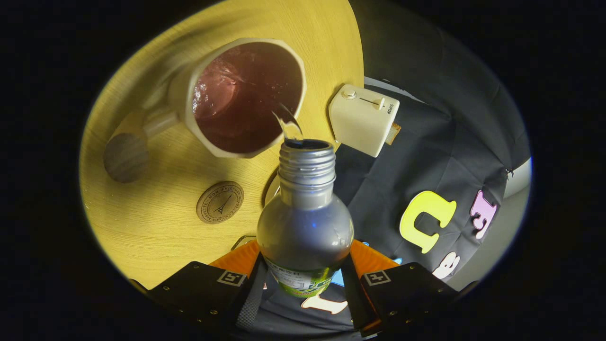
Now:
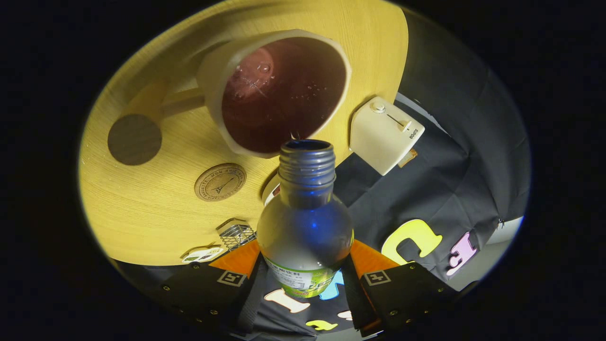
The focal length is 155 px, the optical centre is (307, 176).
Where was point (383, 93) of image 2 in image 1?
[351, 80]
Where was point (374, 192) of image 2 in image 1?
[374, 176]
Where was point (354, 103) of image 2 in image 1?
[325, 96]
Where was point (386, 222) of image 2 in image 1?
[394, 202]
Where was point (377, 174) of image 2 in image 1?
[370, 157]
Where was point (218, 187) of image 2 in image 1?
[219, 207]
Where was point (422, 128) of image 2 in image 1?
[397, 101]
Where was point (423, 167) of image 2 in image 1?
[412, 140]
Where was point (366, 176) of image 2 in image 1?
[361, 164]
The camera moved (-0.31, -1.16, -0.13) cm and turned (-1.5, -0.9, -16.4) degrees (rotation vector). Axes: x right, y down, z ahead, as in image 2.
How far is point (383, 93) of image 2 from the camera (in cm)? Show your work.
Same point in image 1: (351, 80)
Lens distortion: too large to triangulate
Estimated depth ~ 37.9 cm
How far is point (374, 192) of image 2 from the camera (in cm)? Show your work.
Same point in image 1: (374, 176)
Lens distortion: small
Without the rotation = (374, 176) rotated by (1.5, 0.9, 16.4) degrees = (375, 191)
Parallax in x = 375 - 374 = 1 px, too small to triangulate
Estimated depth ~ 65.4 cm
